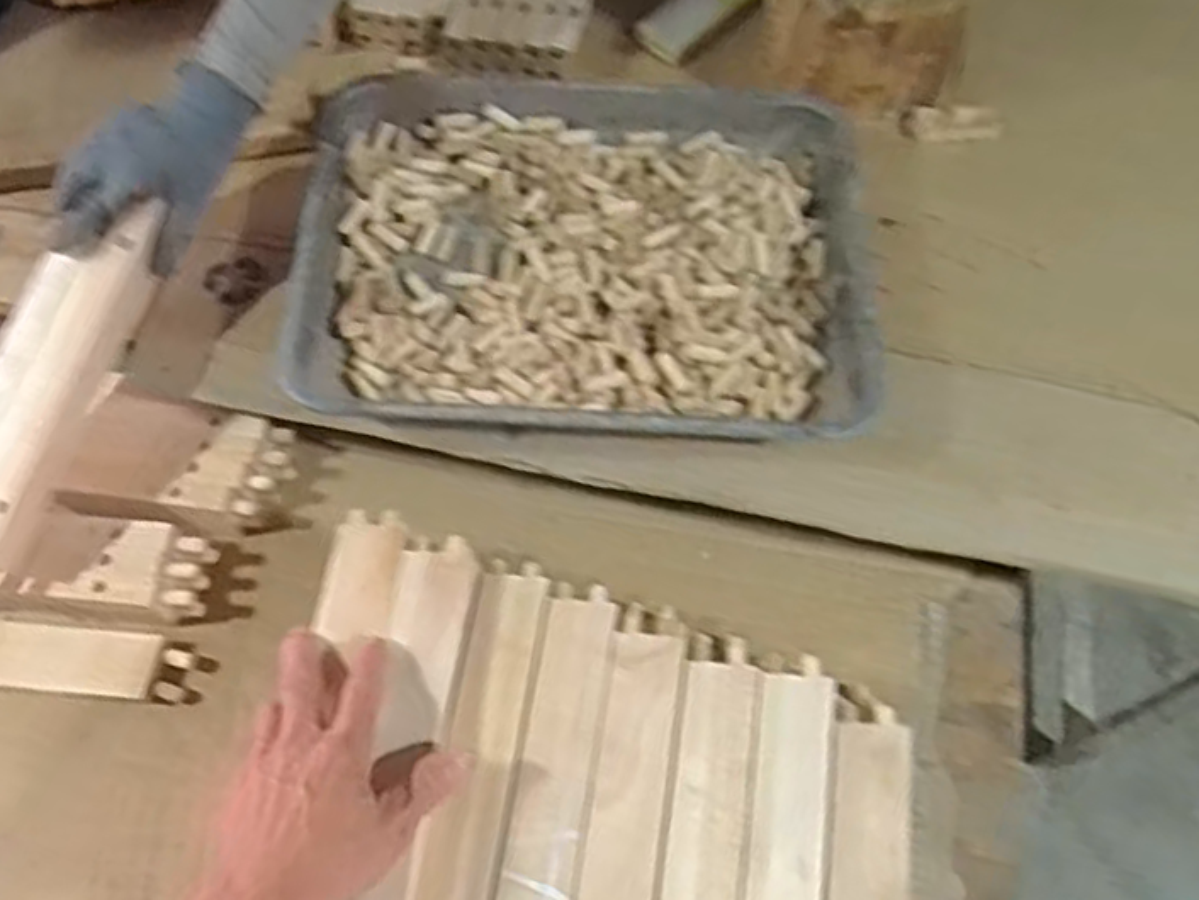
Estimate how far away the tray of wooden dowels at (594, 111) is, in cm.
74.9
